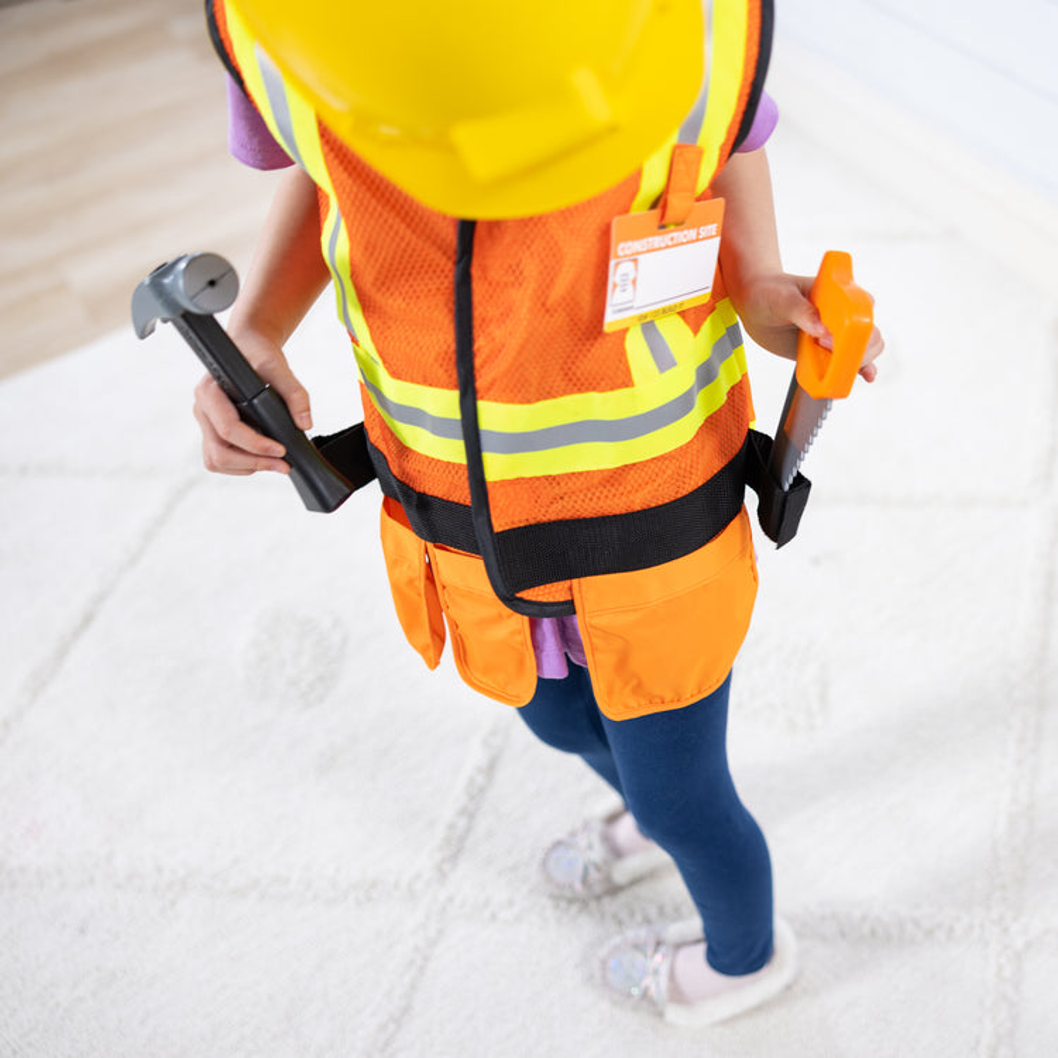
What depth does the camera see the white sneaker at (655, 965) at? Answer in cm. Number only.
147.2
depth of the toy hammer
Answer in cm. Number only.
105.7
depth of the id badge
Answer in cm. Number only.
96.5
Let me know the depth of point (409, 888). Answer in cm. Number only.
160.1
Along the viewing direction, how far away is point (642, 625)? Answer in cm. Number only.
108.4
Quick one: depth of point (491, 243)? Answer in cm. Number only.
94.3
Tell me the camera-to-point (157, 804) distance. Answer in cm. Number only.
171.7
